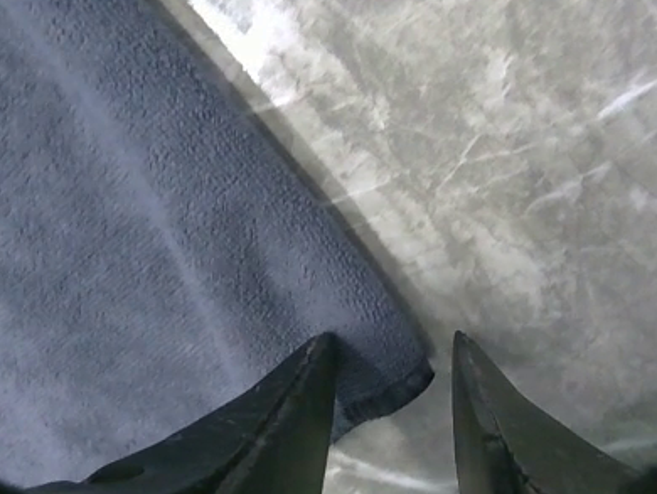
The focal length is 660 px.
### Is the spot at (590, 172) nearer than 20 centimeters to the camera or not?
Yes

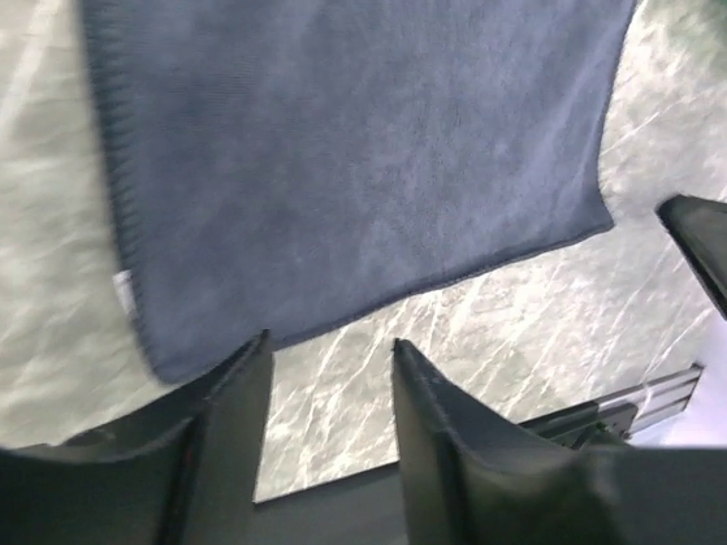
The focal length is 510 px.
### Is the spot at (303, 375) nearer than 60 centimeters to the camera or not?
Yes

